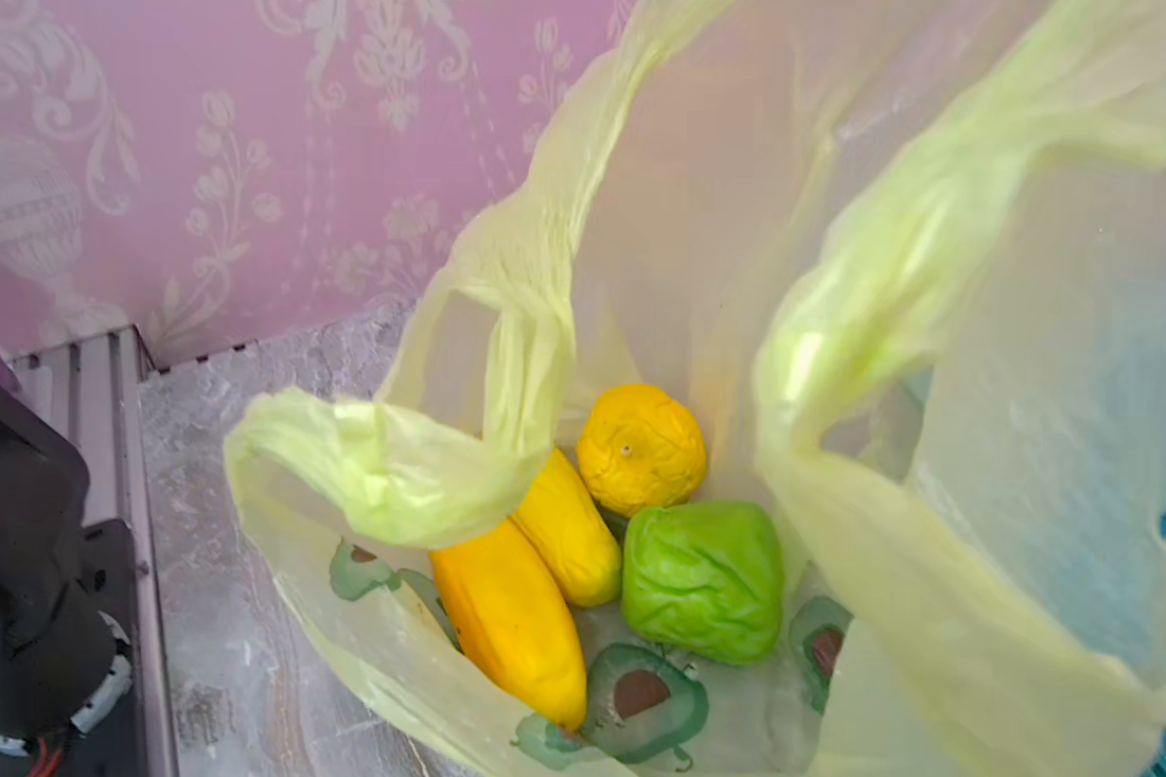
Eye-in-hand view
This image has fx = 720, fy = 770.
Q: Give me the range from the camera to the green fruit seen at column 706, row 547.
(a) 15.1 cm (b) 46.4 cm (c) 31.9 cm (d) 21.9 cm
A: c
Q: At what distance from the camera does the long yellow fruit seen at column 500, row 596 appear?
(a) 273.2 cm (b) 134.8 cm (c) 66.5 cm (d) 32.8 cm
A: d
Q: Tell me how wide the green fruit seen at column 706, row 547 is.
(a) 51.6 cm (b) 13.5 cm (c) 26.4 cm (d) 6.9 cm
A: d
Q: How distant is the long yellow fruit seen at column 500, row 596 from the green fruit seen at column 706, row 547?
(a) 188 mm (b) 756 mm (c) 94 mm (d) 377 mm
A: c
